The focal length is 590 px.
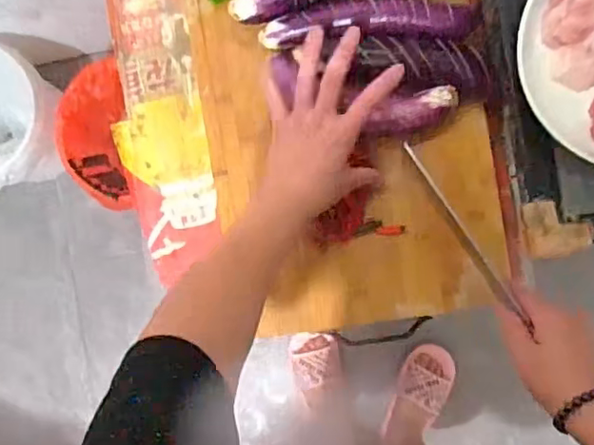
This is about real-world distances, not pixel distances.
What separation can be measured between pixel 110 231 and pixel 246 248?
0.982 m

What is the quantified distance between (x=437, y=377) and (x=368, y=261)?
0.729 metres

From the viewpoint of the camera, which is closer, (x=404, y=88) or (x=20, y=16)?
(x=404, y=88)

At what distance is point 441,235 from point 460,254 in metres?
0.028

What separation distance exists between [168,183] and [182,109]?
0.280ft

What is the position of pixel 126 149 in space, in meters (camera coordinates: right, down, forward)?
(-0.199, -0.083, 0.682)

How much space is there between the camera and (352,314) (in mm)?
647

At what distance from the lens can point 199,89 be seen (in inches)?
25.90

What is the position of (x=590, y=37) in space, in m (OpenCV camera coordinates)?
(0.236, -0.147, 0.493)

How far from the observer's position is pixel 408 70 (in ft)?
2.012

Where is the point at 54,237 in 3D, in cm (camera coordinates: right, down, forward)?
(-58.6, 3.8, 139.5)

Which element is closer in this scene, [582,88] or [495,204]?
[582,88]

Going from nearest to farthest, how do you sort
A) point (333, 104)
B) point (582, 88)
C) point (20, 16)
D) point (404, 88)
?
point (582, 88), point (333, 104), point (404, 88), point (20, 16)

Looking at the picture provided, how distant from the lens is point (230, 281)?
17.82 inches

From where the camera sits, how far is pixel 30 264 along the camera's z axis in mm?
1411

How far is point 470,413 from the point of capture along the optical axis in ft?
4.379

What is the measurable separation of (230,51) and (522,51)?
308 millimetres

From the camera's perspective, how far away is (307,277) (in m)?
0.655

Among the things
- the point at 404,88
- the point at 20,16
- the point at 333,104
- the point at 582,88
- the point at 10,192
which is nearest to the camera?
the point at 582,88

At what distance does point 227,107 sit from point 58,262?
0.934 m

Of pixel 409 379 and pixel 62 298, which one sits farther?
pixel 62 298

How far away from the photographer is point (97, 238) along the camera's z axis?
4.510 feet

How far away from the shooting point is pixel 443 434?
1.358 metres
